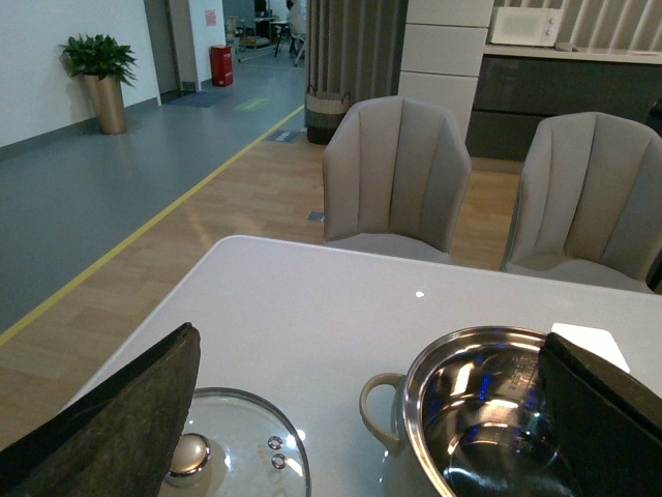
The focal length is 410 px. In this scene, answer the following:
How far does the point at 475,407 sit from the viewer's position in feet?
1.406

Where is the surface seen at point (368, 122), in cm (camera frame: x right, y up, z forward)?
(12.7, 43.3, 135.7)

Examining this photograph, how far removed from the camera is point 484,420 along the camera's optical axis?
42.8 cm

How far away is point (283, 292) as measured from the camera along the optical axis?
72.4 cm

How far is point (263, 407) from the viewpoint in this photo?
0.499 metres

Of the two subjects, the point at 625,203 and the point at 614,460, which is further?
the point at 625,203

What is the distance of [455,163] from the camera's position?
1.281 m

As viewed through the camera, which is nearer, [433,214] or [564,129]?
[564,129]

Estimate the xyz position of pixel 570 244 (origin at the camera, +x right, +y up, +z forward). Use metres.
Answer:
(0.800, 0.032, 1.364)

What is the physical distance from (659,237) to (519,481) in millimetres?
1155

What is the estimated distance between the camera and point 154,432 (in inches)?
3.13

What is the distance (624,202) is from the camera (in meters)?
1.238

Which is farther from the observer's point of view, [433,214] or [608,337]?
[433,214]

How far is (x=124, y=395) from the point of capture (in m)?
0.072

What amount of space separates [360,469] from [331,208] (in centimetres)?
106.3

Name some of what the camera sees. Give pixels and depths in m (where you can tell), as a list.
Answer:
- glass lid [233, 445]
- pot [470, 341]: 0.419 m

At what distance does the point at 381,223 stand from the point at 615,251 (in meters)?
0.766

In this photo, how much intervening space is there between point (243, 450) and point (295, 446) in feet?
0.188
